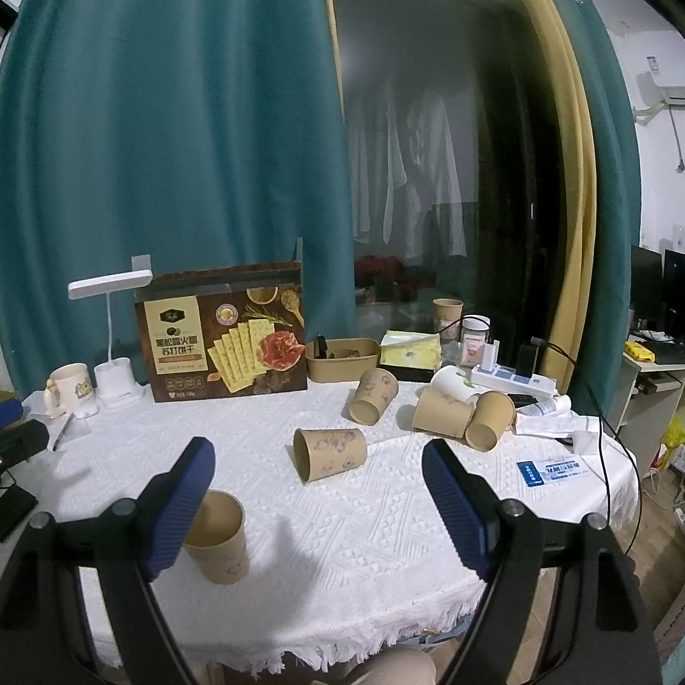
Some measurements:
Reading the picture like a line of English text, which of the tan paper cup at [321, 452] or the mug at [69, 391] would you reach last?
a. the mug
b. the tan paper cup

b

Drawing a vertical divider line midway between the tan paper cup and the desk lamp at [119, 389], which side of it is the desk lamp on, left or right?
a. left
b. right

a

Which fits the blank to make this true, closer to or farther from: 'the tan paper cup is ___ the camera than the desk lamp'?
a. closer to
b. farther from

a

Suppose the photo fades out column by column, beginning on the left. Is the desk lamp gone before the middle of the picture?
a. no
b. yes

b

